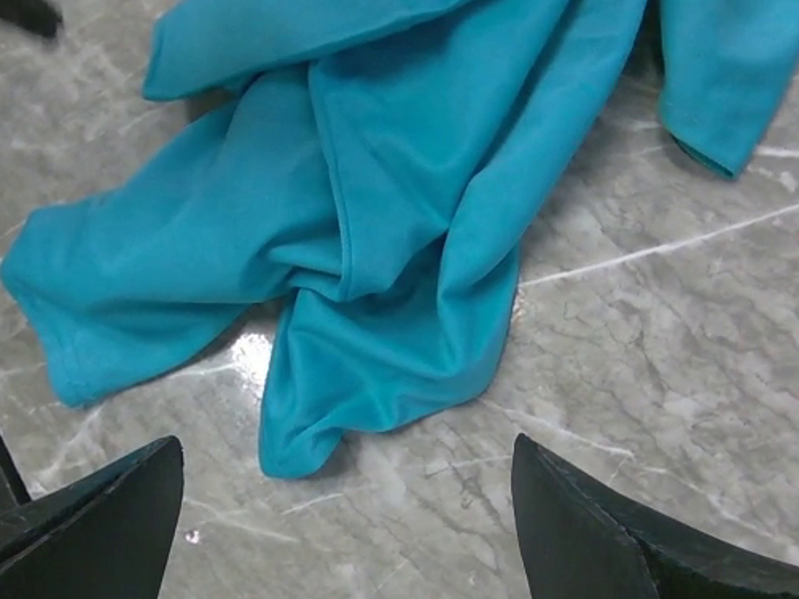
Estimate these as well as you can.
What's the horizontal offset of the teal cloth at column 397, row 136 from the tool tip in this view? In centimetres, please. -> right 1.8 cm
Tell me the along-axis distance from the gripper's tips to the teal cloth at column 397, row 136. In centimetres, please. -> ~18.2 cm
